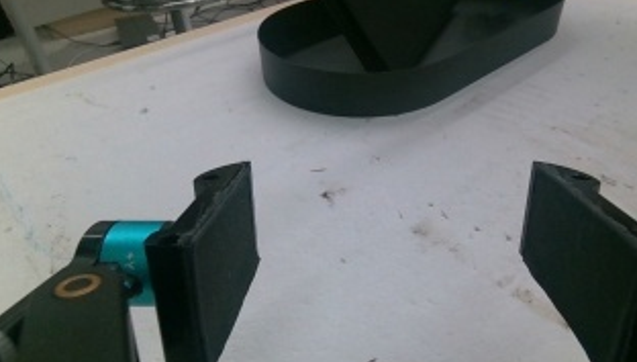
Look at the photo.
whether point [339, 178] is farther from the viewer than point [423, 268]
yes
For point [194, 86] and point [292, 236], whose distance to the camera is larger?
Point [194, 86] is the farther one.
How far does point [262, 228] sit from point [292, 236]?
It's about 16 mm.
From point [194, 86], how far is point [141, 320]?
Around 200 mm.
Okay, how far behind point [141, 320] does point [262, 228] sit?
I'd say 35 mm.
